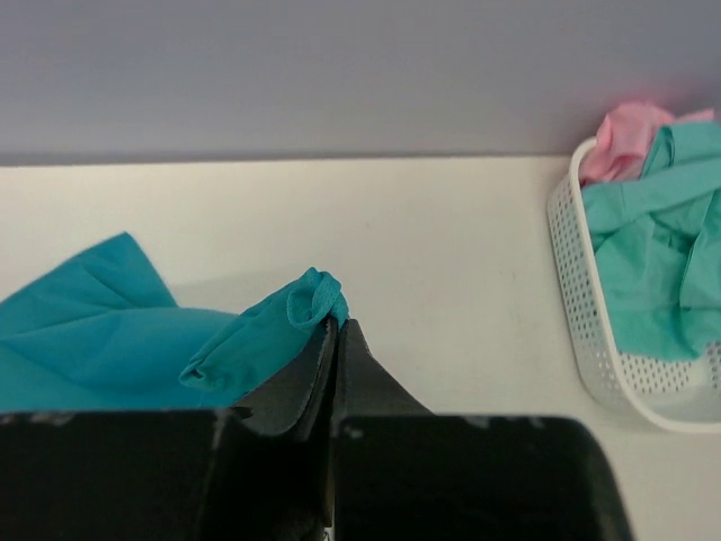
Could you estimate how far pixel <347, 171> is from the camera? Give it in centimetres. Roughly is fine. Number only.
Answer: 55
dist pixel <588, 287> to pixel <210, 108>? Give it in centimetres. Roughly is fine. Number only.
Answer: 45
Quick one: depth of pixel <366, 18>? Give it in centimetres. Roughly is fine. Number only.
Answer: 35
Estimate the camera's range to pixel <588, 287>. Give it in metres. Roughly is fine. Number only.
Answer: 0.50
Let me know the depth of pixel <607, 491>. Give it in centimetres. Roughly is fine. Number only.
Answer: 3
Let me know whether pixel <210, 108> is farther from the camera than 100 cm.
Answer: no
